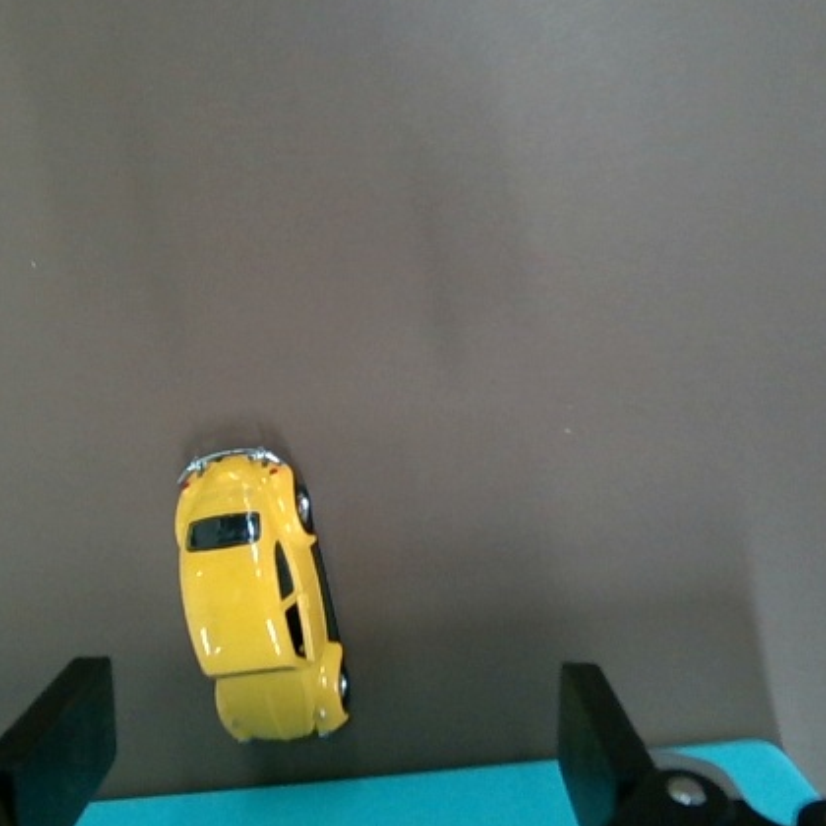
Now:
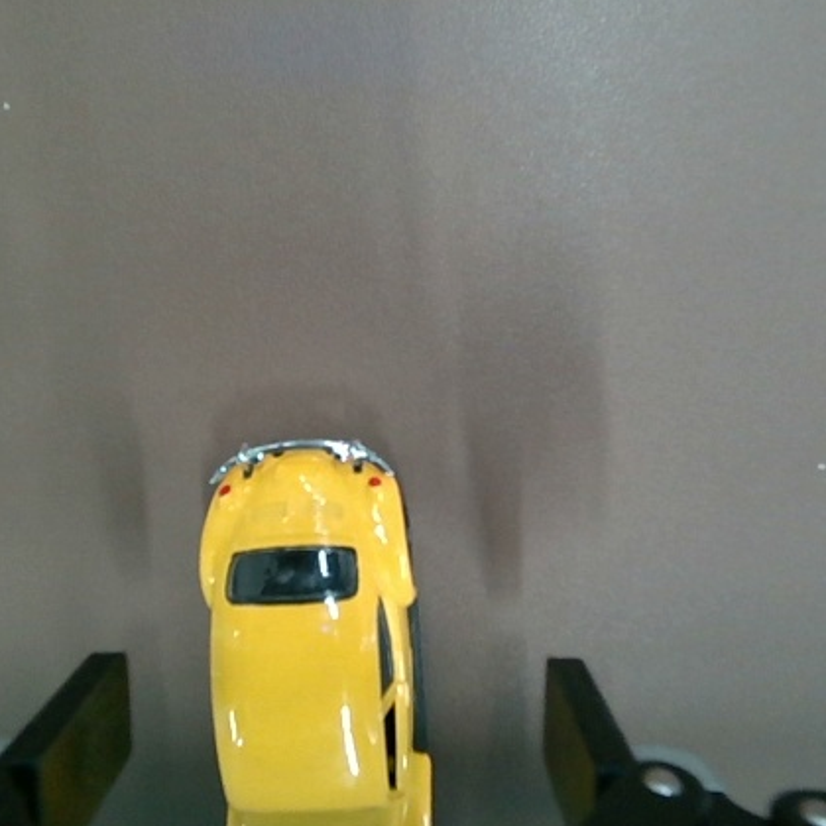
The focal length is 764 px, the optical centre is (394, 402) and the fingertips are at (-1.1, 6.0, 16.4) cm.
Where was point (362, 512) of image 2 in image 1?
[266, 490]
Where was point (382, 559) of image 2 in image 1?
[280, 517]
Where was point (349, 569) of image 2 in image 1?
[256, 524]
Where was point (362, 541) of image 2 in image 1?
[265, 508]
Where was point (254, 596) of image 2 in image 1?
[203, 546]
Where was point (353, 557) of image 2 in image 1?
[258, 518]
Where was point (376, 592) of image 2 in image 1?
[275, 538]
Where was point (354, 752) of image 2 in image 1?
[274, 634]
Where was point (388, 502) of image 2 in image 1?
[283, 483]
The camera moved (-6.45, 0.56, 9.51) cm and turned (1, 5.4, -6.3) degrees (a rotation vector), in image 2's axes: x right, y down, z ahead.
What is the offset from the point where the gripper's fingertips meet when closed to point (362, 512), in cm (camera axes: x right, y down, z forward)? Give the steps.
Same point in image 1: (266, 490)
Lens distortion: small
Without the rotation = (266, 490) rotated by (-1, -5.4, 6.3) degrees = (180, 487)
Disparity in x = 180 - 362 = -182 px
Pixels from centre = 180 - 394 = -214 px
Depth = (focal length × move right - pixels from centre × move ahead) / disparity = (764 × (-6.45) - (-214) × 9.51) / (-182) = (-4927.8 - (-2035.14)) / (-182) = -2892.66 / (-182) = 15.9 cm
Right of the camera = (x - centre x) × depth / focal length = (362 - 394) × 15.9 / 764 = -0.7 cm
Down from the camera = (y - centre y) × depth / focal length = (512 - 402) × 15.9 / 764 = 2.3 cm
Offset = (right, down, depth) - fingertips = (-0.7, 2.3, 15.9) - (-1.1, 6.0, 16.4) = (0.4, -3.7, -0.5) cm
Between the fingers? no
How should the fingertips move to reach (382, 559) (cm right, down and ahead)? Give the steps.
Same point in image 1: (280, 517)
Lens distortion: small
Without the rotation = (280, 517) rotated by (-1, -5.4, 6.3) degrees = (192, 516)
Disparity in x = 192 - 382 = -190 px
Pixels from centre = 192 - 394 = -202 px
Depth = (focal length × move right - pixels from centre × move ahead) / disparity = (764 × (-6.45) - (-202) × 9.51) / (-190) = (-4927.8 - (-1921.02)) / (-190) = -3006.78 / (-190) = 15.8 cm
Right of the camera = (x - centre x) × depth / focal length = (382 - 394) × 15.8 / 764 = -0.2 cm
Down from the camera = (y - centre y) × depth / focal length = (559 - 402) × 15.8 / 764 = 3.2 cm
Offset = (right, down, depth) - fingertips = (-0.2, 3.2, 15.8) - (-1.1, 6.0, 16.4) = (0.9, -2.8, -0.6) cm
Between the fingers? no
